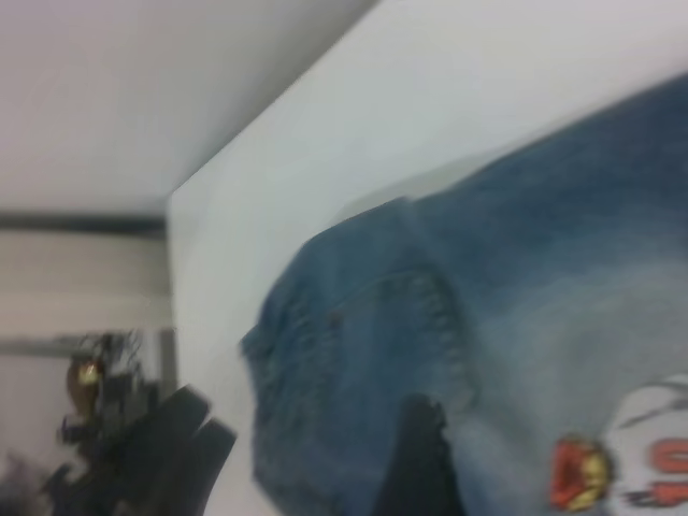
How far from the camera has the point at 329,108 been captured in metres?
0.436

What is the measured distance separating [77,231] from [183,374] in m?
0.280

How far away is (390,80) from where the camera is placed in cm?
36.8

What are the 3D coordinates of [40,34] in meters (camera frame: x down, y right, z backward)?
(-0.154, -0.199, -0.441)

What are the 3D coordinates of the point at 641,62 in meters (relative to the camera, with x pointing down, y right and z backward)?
(-0.068, 0.103, -0.224)

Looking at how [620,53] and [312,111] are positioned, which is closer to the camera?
[620,53]

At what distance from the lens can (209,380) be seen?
0.728 metres

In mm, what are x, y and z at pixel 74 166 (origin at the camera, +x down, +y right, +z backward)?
(-105, -281, -703)

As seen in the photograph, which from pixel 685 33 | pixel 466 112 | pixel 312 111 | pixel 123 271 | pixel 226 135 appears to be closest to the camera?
pixel 685 33

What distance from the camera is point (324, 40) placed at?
1.585 feet

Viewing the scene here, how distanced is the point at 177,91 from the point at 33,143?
17.8cm

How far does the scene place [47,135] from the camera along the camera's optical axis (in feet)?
2.016

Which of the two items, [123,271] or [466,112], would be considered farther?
[123,271]

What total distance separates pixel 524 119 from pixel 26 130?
484mm

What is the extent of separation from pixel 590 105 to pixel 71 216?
796mm

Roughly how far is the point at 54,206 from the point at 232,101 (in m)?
0.393

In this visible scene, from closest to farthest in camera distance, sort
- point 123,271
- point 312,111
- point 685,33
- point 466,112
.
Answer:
point 685,33, point 466,112, point 312,111, point 123,271

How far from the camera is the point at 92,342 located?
6.949 feet

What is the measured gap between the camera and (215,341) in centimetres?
70.0

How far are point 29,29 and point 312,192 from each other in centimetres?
21.4

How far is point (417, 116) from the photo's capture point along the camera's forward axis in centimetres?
34.5

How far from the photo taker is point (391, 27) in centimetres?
36.4

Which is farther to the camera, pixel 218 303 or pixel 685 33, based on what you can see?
pixel 218 303
